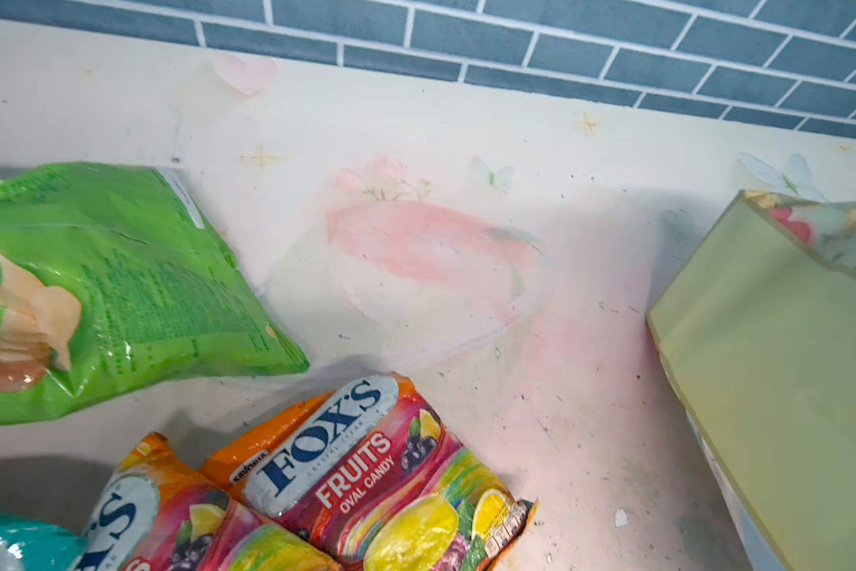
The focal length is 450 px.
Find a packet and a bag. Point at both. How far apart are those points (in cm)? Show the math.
Packet: at (359, 470), depth ~ 23.3 cm
Bag: at (17, 299), depth ~ 19.7 cm
Gap in the image plane ~ 16.1 cm
Depth gap = 23.3 - 19.7 = 3.6 cm
Straight-line distance = sqrt(gap in the image plane**2 + depth gap**2) = sqrt(16.1**2 + 3.6**2) = 16.5 cm
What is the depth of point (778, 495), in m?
0.233
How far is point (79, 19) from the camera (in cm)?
38.1
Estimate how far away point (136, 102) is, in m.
0.345
